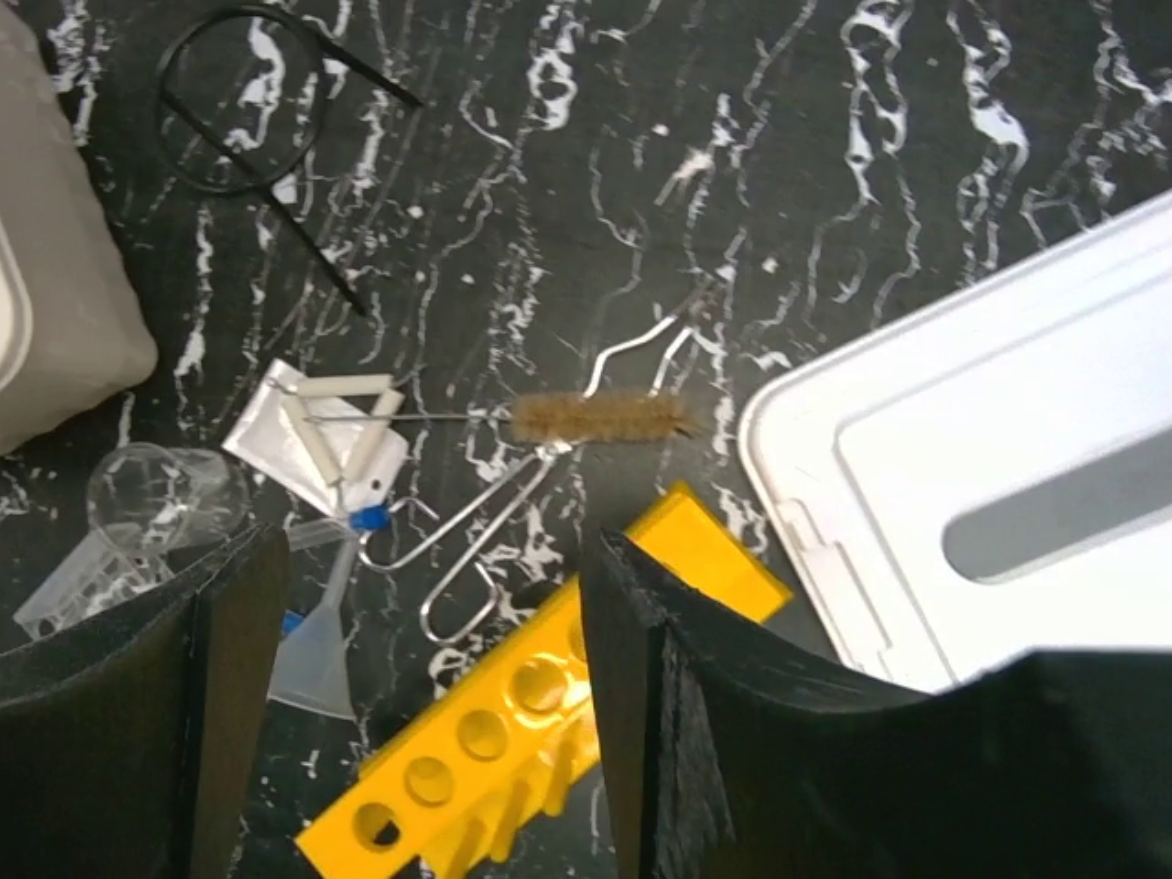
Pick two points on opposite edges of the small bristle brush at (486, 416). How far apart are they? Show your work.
Real size ≈ 20.1 cm
Endpoints: (314, 416), (689, 416)
Apparent size = 689 − 314 = 375 px
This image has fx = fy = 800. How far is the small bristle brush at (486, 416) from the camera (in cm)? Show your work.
Distance from the camera = focal length × real size / apparent size = 800 × 20.1 / 375 = 42.9 cm
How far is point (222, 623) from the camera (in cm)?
10.8
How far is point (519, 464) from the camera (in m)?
0.419
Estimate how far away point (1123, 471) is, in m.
0.348
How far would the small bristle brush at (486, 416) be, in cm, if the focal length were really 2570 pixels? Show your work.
Distance from the camera = focal length × real size / apparent size = 2570 × 20.1 / 375 = 137.8 cm
